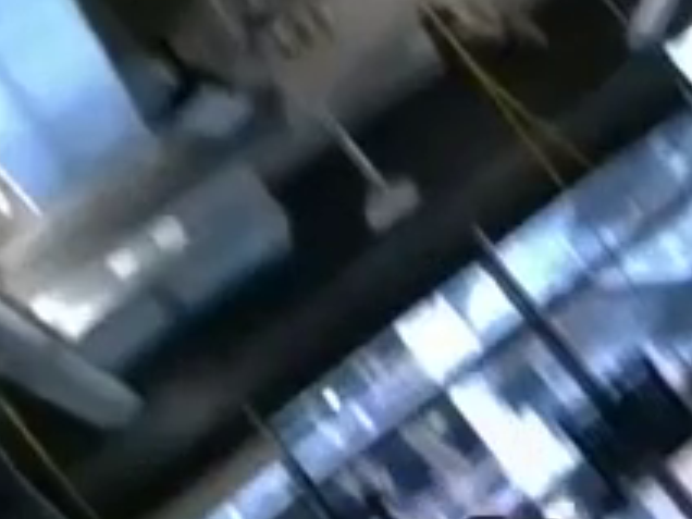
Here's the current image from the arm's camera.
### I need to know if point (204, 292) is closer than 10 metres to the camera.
yes

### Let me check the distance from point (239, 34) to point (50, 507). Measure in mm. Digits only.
1937

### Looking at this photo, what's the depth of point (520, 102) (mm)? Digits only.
4475

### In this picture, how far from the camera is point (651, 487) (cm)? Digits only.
396.3

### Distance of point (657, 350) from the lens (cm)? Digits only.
408.7

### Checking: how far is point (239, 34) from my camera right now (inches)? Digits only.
149.2

